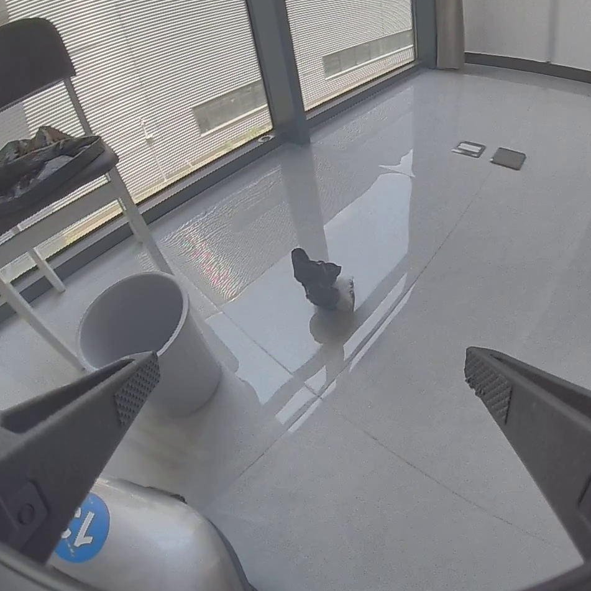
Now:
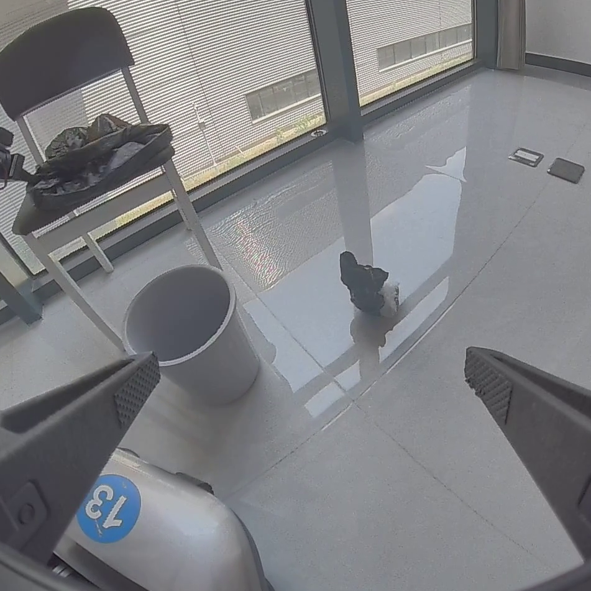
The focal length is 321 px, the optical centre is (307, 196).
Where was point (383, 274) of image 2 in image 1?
[336, 269]
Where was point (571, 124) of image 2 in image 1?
[512, 116]
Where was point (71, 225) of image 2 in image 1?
[15, 241]
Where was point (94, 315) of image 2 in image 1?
[49, 335]
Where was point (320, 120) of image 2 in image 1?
[267, 126]
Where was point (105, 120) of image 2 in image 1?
[43, 132]
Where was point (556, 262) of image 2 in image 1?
[506, 244]
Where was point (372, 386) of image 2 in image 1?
[337, 380]
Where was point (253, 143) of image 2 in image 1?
[202, 155]
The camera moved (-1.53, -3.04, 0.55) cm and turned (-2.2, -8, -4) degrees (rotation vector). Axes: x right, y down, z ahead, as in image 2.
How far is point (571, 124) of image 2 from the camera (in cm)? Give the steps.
Same point in image 1: (512, 116)
Lens distortion: too large to triangulate
Estimated depth ≈ 128.3 cm
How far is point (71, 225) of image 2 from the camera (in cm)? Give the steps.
Same point in image 1: (15, 241)
Lens distortion: too large to triangulate
Estimated depth ≈ 57.4 cm
